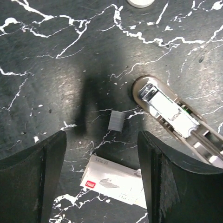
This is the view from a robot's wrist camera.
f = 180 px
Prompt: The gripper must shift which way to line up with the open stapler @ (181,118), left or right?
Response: right

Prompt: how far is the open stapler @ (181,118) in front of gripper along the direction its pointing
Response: 8 millimeters along the approach axis.

